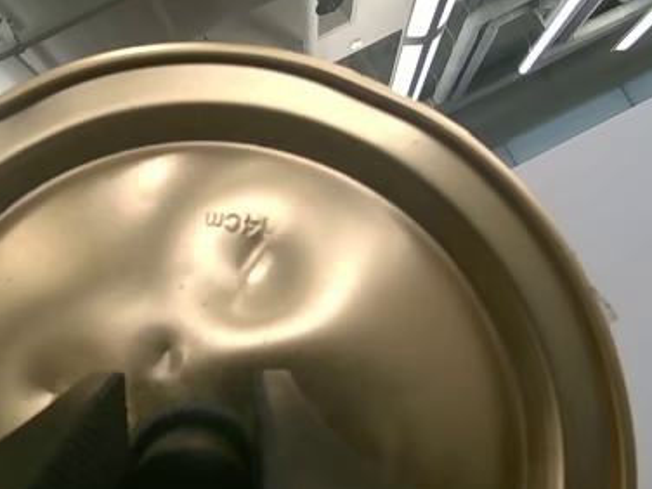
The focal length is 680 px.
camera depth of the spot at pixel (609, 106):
4.17 meters.
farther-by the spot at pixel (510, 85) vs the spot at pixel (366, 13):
1.52 meters.
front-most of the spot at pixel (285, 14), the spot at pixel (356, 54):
The spot at pixel (285, 14).
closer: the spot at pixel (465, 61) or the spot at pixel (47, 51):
The spot at pixel (47, 51).
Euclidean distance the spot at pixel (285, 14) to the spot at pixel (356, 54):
1.04 meters.
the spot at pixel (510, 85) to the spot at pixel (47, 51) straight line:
3.23 meters.
